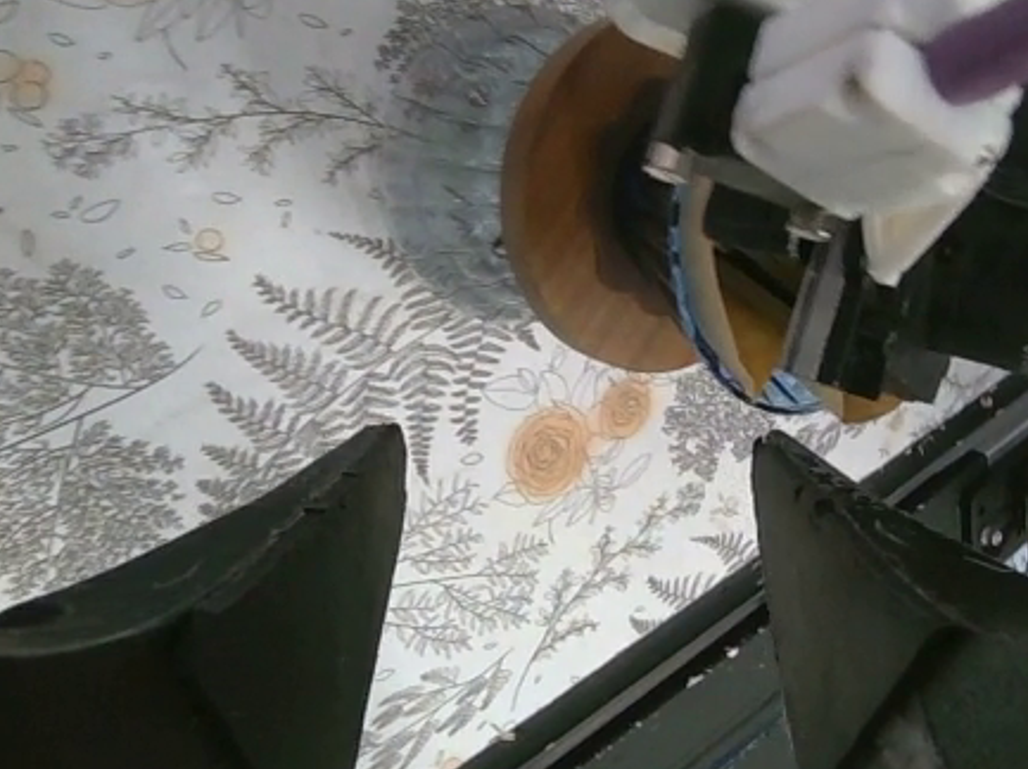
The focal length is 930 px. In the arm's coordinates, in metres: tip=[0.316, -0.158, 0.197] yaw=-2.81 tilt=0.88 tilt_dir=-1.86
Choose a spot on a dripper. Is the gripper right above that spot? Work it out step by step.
Dripper: at (582, 221)
Going straight down, the gripper lands at: (242, 292)
Error right in the picture ≈ 0.056 m
Error up in the picture ≈ 0.028 m
Picture right, in the arm's axes = (cos(yaw), sin(yaw)) = (cos(-2.81), sin(-2.81)) = (-0.946, -0.326)
Picture up, in the arm's axes = (-sin(yaw), cos(yaw)) = (0.326, -0.946)
Move = error right * picture right + error up * picture up = 0.056 * (-0.946, -0.326) + 0.028 * (0.326, -0.946) = (-0.044, -0.045) m
Target = tip + move = (0.316, -0.158) + (-0.044, -0.045) = (0.272, -0.203) m
Length of the move = sqrt((-0.044)^2 + (-0.045)^2) = 0.063 m
Lined up (within 0.02 m)? 0.063 >= 0.02, so no
